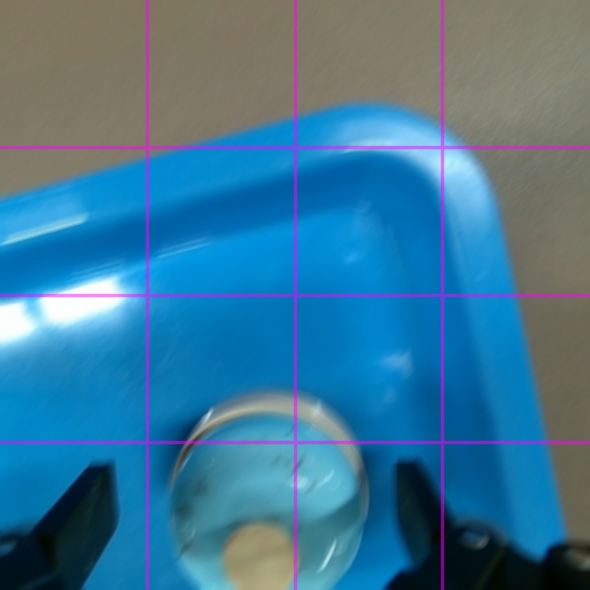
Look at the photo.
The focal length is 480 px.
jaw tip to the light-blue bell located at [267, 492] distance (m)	0.036
